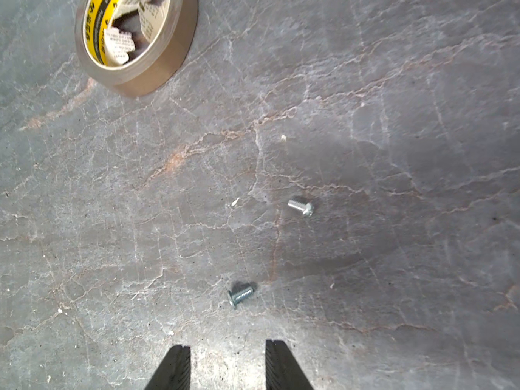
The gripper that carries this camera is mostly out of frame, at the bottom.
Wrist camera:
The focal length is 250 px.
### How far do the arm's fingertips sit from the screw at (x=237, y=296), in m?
Around 0.061 meters to the screw at (x=237, y=296).

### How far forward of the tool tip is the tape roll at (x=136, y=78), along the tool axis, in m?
It's 0.141 meters.

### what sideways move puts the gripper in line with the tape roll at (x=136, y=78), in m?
Close to 0.067 meters left.

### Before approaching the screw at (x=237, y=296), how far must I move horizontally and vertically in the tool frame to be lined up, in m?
It's 0.005 meters right and 0.022 meters down.

